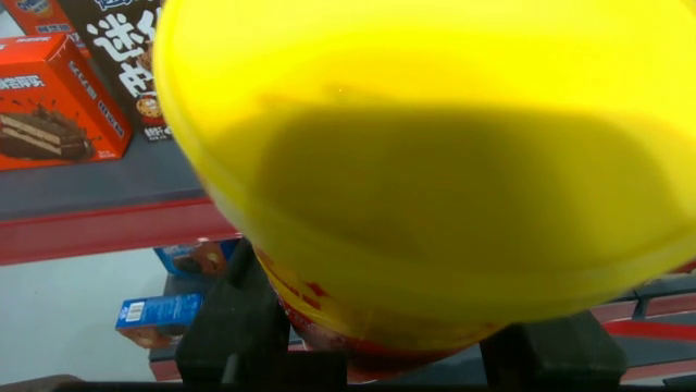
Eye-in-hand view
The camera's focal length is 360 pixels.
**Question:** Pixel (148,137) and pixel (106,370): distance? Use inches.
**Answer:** About 32.3 inches.

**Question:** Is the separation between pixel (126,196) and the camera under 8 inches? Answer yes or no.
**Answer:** No.

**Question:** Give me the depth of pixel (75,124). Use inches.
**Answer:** About 11.5 inches.

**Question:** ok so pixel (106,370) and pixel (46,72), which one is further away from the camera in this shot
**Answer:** Pixel (106,370).

